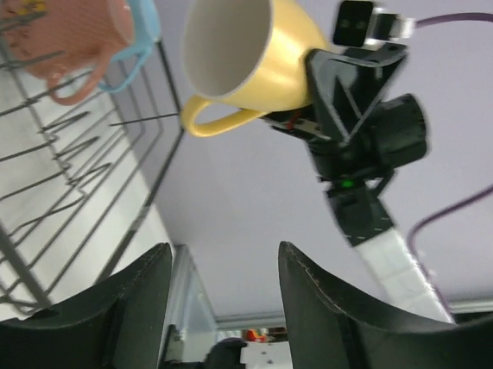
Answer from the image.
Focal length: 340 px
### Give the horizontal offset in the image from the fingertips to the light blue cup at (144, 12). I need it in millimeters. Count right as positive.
-94

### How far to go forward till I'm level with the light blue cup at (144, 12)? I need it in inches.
13.5

